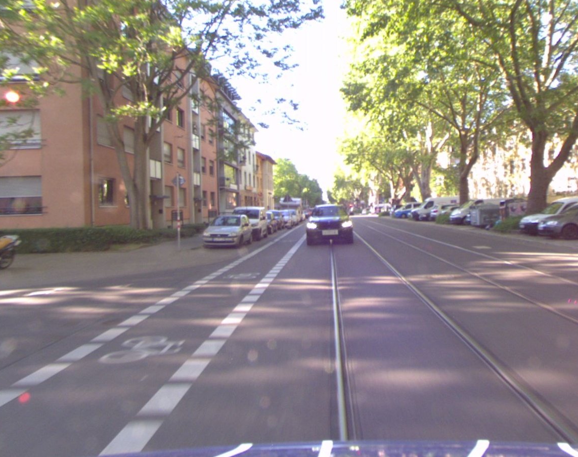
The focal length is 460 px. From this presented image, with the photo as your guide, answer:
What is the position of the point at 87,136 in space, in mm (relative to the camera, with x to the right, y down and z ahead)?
(-8675, -4047, 20849)

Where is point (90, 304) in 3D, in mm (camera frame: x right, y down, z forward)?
(-3666, 1402, 9080)

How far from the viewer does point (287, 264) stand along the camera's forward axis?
45.5 ft

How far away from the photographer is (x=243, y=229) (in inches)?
798

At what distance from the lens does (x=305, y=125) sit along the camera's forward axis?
22.8 m

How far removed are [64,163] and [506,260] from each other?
18.8m

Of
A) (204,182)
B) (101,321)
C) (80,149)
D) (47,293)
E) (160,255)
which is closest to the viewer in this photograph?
(101,321)

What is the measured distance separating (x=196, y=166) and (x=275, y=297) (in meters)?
30.7

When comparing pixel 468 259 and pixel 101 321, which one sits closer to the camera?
pixel 101 321

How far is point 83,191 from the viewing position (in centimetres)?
2064

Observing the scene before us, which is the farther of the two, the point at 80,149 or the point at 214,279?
the point at 80,149

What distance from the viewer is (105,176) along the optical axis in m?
22.5

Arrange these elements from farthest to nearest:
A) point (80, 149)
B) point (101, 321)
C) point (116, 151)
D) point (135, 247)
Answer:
point (116, 151) → point (80, 149) → point (135, 247) → point (101, 321)

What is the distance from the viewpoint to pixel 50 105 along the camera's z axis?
21.3 metres

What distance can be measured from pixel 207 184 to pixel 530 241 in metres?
28.0

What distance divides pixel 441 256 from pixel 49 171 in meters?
17.4

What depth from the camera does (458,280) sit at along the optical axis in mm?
9512

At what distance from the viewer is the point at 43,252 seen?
711 inches

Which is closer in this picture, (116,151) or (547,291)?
(547,291)

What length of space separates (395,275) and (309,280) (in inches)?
81.1

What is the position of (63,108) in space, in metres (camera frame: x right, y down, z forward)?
(-9.56, -5.17, 20.52)

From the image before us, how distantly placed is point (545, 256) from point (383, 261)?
4893 mm

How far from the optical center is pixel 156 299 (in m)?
9.15
